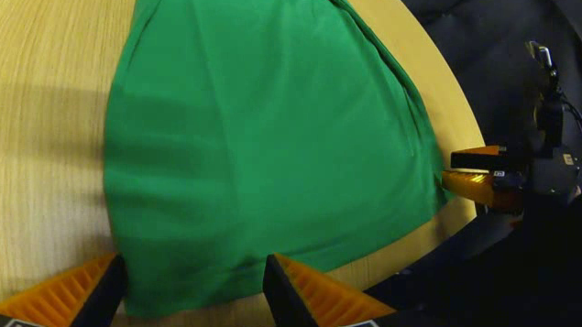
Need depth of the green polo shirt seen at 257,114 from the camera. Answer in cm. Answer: 19.2
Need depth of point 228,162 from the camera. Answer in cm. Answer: 16.8
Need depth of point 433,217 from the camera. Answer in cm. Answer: 30.7
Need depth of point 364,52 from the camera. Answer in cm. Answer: 31.9
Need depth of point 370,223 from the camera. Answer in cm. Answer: 22.7
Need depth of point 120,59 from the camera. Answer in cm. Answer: 14.6
